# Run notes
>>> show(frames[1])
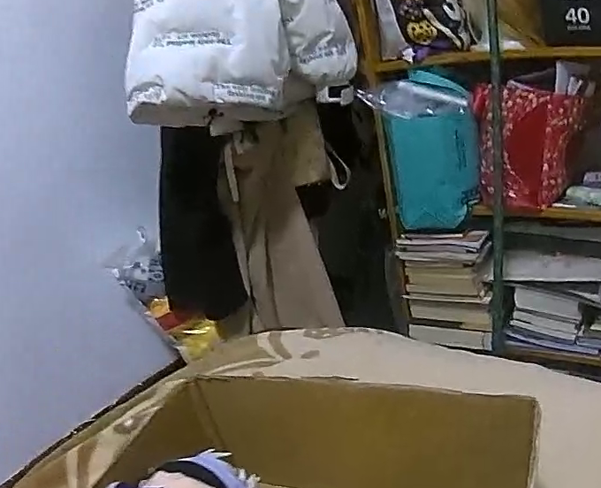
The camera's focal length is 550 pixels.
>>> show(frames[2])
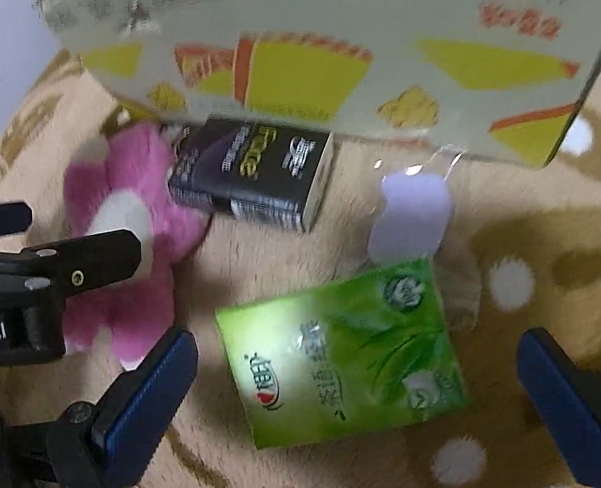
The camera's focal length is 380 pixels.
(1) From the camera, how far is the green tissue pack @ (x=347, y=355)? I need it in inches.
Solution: 4 inches.
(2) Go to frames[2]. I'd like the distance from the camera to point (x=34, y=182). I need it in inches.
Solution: 10 inches.
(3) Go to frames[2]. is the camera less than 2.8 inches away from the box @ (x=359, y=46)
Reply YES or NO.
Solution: NO.
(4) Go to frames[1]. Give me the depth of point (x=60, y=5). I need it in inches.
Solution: 47 inches.
